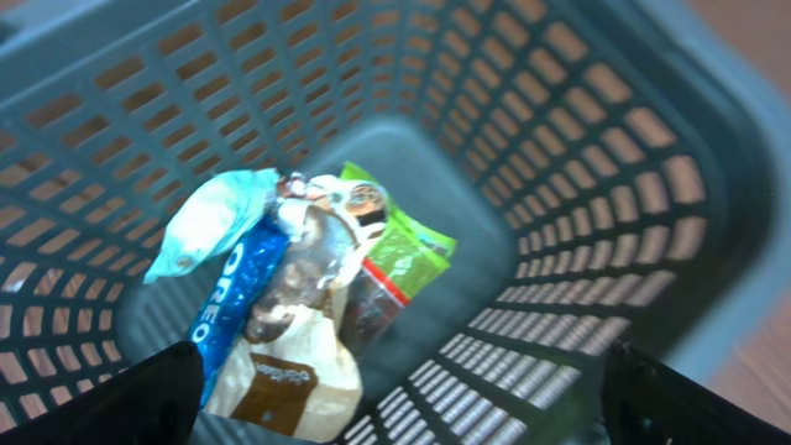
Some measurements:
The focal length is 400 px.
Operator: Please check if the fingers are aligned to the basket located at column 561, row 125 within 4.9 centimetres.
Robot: no
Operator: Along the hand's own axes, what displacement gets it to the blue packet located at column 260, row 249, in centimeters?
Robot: Move 11.8 centimetres left, 10.0 centimetres down and 23.0 centimetres forward.
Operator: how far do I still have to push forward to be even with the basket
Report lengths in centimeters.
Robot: It's 20.9 centimetres.
